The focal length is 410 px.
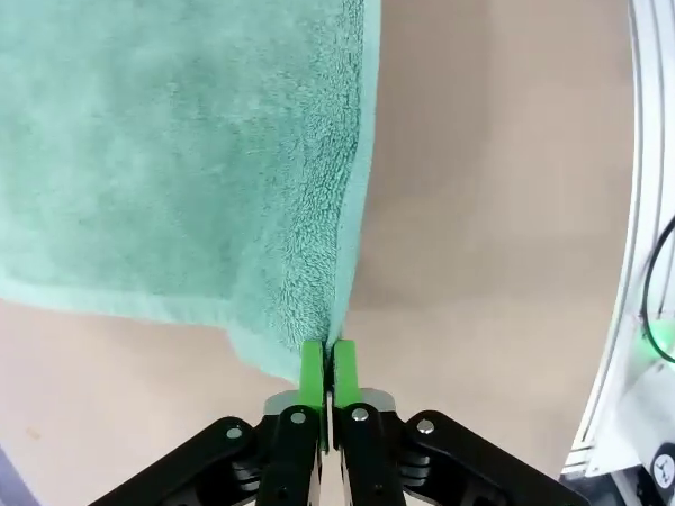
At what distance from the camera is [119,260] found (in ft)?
0.739

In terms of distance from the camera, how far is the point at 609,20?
0.155 meters

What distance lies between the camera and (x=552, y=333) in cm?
21.6

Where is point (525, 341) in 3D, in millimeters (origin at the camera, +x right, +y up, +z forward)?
(111, -52, 219)

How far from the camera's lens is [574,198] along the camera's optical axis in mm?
190

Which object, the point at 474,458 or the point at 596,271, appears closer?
the point at 474,458

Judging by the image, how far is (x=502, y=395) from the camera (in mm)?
233

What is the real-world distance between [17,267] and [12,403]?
0.175m

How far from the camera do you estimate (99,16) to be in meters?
0.174

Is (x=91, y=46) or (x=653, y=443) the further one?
(x=653, y=443)

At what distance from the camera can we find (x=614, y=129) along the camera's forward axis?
0.175 m

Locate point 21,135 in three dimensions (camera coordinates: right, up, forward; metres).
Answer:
(-0.206, 0.078, 0.202)

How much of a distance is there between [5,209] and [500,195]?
32.0 cm

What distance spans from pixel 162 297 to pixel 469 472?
20.1 cm

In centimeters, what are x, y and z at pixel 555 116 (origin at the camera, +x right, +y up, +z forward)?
(10.9, 6.9, 17.7)

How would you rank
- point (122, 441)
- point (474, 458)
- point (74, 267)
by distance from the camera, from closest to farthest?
point (474, 458)
point (74, 267)
point (122, 441)

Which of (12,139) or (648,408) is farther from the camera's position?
(648,408)

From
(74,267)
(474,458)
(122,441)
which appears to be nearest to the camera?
(474,458)

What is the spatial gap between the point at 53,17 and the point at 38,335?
0.233 m

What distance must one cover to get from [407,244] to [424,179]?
3.5 cm

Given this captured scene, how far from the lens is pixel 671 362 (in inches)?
13.19

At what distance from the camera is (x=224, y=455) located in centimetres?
9.3

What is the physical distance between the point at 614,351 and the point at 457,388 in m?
0.270
